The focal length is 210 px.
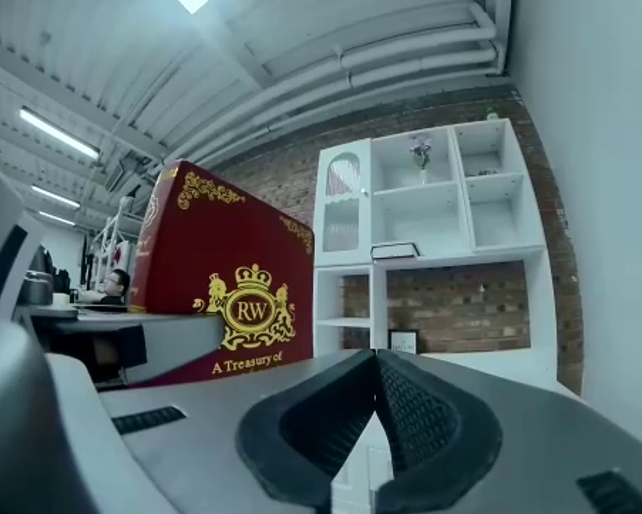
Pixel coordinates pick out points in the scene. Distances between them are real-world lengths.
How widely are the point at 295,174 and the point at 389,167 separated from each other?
0.870 metres

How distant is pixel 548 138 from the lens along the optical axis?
0.690 m

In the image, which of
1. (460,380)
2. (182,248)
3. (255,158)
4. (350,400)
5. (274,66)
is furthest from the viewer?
(255,158)

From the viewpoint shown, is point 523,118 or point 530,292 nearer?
point 530,292

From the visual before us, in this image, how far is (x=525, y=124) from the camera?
827mm

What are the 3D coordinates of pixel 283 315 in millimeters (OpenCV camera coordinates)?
(-36, 54, 204)

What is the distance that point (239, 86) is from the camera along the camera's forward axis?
1.690 metres

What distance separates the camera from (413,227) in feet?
3.487

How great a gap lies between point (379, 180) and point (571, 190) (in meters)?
1.052

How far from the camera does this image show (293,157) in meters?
1.797

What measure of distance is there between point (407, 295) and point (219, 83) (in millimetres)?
2388

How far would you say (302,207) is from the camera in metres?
1.608

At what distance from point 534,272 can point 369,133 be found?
140.2 centimetres

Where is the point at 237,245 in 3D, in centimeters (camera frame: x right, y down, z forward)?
(-6.9, -0.9, 18.0)

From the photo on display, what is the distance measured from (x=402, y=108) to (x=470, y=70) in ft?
1.904

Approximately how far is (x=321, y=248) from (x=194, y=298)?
0.895 m

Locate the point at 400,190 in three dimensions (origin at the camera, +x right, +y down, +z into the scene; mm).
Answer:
(349, -303, 890)

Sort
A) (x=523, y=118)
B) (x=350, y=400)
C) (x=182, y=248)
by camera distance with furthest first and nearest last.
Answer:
(x=523, y=118)
(x=182, y=248)
(x=350, y=400)

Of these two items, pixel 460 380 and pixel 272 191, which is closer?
pixel 460 380

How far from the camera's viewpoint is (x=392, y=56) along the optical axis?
1118 mm

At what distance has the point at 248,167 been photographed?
2.139m

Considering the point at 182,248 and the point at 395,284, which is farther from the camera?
the point at 395,284

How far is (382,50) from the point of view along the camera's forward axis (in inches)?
39.11
